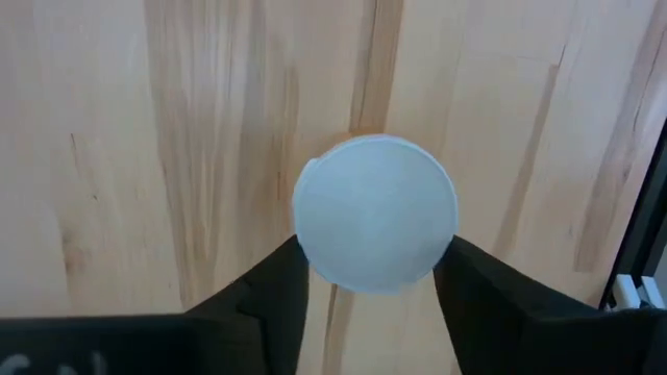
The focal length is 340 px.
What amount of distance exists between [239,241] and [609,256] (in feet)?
0.60

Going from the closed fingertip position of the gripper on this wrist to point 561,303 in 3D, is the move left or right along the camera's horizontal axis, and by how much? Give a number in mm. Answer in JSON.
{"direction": "right", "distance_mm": 31}

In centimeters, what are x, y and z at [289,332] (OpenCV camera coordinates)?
(-1.1, 3.3, 7.9)

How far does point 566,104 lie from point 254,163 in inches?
5.56

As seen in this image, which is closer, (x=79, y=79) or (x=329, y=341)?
(x=79, y=79)

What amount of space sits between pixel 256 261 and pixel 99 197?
7.8 centimetres

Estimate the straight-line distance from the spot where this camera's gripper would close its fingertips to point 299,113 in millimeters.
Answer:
70

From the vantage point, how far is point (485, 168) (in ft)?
0.51

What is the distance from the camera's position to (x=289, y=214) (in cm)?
15.8

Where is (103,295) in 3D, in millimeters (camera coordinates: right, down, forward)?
(-116, 52, 166)

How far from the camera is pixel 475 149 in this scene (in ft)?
0.50

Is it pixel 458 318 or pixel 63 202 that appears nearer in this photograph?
pixel 458 318

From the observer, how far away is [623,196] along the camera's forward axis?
16.0 centimetres

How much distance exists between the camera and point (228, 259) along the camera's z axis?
0.16 meters

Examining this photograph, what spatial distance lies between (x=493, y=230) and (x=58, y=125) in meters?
0.20

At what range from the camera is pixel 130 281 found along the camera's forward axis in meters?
0.17

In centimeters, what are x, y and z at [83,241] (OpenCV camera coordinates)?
(-12.0, 2.4, 15.9)

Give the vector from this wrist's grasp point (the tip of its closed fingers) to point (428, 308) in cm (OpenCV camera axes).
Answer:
(3.7, 4.2, 6.3)

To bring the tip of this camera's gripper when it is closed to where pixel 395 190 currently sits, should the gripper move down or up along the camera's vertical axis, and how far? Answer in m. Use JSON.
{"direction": "up", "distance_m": 0.019}

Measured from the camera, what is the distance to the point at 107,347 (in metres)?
0.04

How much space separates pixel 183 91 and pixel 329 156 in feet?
0.30

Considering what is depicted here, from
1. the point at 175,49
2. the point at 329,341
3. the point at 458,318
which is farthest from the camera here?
the point at 329,341

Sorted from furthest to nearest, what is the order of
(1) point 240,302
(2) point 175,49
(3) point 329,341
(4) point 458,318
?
(3) point 329,341 → (2) point 175,49 → (4) point 458,318 → (1) point 240,302

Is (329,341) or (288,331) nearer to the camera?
(288,331)

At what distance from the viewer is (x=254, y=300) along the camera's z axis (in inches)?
2.53

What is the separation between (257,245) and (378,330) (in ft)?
0.25

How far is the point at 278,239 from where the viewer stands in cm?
16.1
